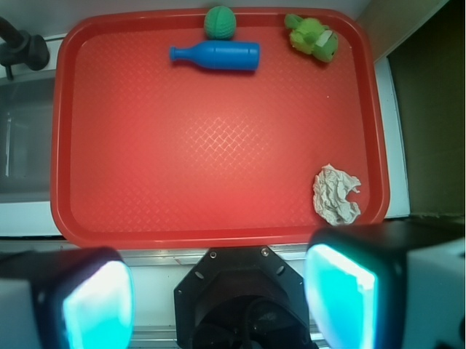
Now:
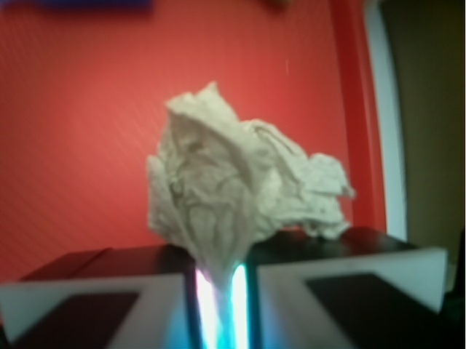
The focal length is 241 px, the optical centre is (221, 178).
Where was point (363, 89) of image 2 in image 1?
[372, 107]
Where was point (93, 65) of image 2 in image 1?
[225, 100]
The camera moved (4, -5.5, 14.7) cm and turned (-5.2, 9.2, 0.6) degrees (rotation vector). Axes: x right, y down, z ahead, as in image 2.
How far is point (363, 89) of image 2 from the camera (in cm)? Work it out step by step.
In image 1: (372, 107)
Lens distortion: too large to triangulate
Depth ≈ 17.0 cm
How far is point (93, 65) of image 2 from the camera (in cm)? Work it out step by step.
In image 1: (225, 100)
Lens distortion: too large to triangulate
Depth ≈ 15.3 cm
